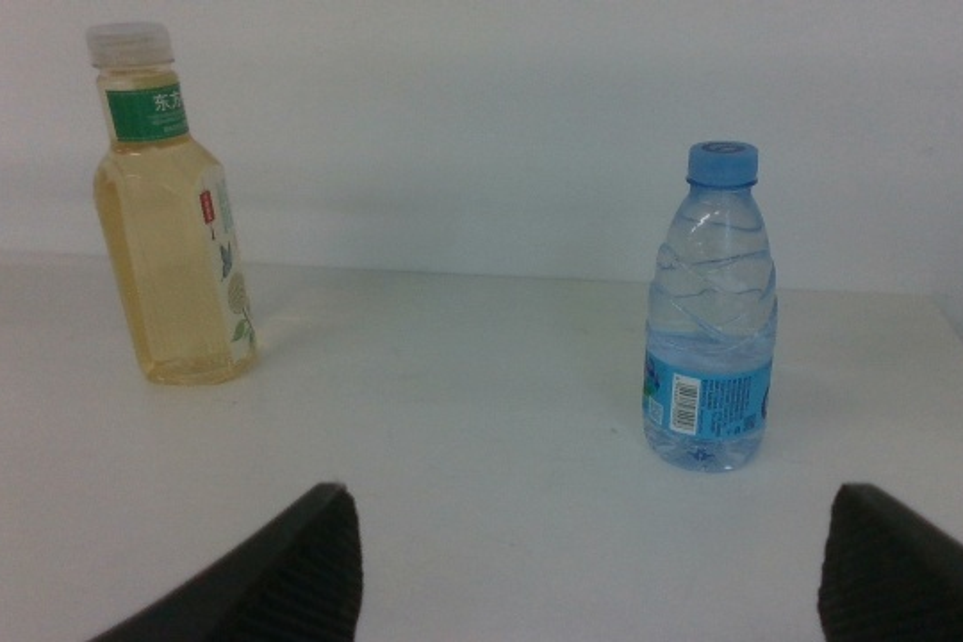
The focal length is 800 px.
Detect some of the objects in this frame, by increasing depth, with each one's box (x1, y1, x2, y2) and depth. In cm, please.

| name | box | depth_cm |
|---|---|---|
| clear blue water bottle | [642, 141, 778, 471] | 38.2 |
| yellow tea bottle | [87, 23, 255, 383] | 45.0 |

